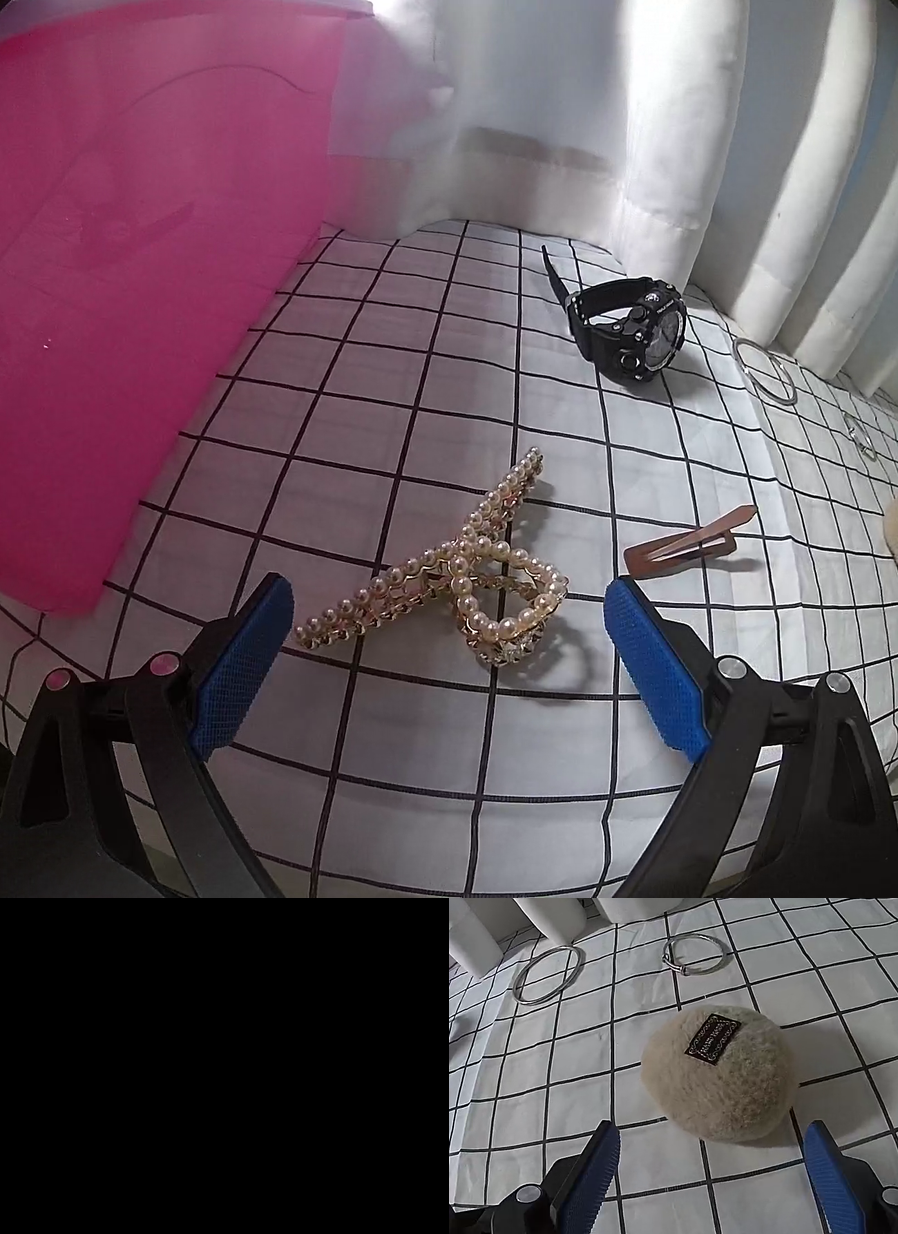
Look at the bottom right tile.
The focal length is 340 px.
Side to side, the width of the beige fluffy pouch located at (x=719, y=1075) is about seven centimetres.
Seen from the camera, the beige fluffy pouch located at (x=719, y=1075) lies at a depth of fourteen centimetres.
